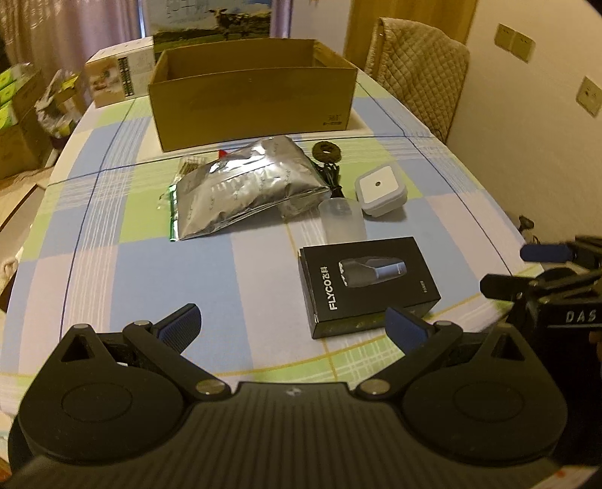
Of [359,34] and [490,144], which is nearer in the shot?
[359,34]

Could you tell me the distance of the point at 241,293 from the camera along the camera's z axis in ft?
0.934

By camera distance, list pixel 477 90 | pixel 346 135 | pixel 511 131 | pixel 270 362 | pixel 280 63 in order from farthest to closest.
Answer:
pixel 477 90
pixel 511 131
pixel 280 63
pixel 346 135
pixel 270 362

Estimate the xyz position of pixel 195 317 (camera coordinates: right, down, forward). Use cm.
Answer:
(-4.7, 3.8, 12.5)

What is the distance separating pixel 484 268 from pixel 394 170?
0.612 feet

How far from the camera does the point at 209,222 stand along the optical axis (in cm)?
31.5

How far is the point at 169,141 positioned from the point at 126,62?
0.316 meters

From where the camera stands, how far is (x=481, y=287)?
172 millimetres

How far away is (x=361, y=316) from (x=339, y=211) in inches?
5.99

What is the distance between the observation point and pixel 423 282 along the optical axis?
0.826ft

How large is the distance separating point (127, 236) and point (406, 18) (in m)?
0.994

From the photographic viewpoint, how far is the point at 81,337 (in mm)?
71

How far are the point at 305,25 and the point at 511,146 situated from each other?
102.4cm

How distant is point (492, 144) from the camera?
0.794 m

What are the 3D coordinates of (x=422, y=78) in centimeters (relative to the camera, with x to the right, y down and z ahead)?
(45.4, -56.5, 79.7)

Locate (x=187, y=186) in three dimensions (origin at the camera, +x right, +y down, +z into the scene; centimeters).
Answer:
(-13.3, -6.5, 33.0)

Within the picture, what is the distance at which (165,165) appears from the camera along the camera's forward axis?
406 mm

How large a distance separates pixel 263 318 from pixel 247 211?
0.121m

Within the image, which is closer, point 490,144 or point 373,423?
point 373,423

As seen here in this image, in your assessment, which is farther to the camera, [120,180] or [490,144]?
[490,144]

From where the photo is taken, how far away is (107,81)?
0.482 metres

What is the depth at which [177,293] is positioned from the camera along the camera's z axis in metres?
0.278

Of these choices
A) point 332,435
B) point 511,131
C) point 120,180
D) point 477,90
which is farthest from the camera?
point 477,90
